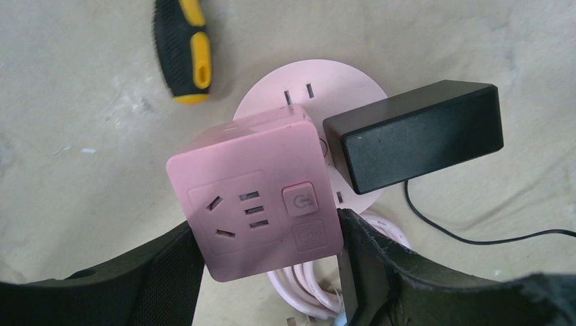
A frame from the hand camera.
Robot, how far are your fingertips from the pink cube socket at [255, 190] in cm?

4.3

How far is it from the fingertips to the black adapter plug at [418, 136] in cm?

7.6

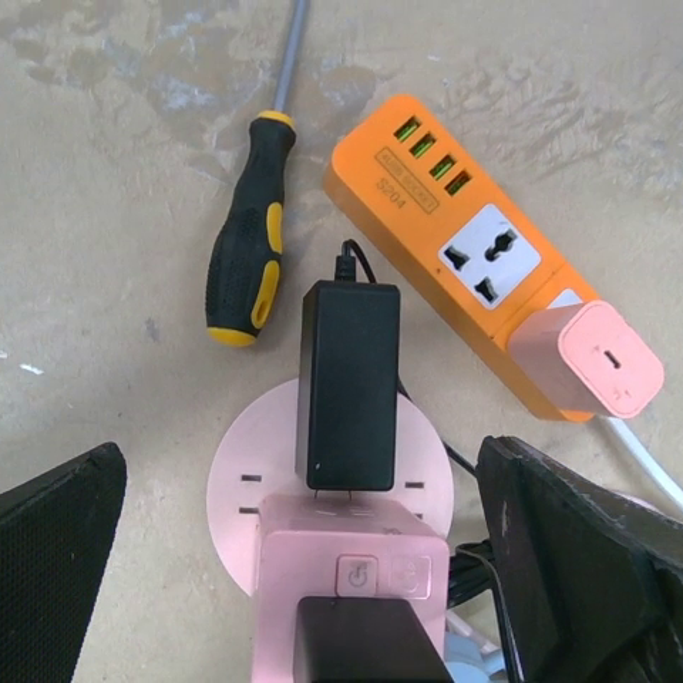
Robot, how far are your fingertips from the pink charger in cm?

11.7

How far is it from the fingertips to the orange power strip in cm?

14.3

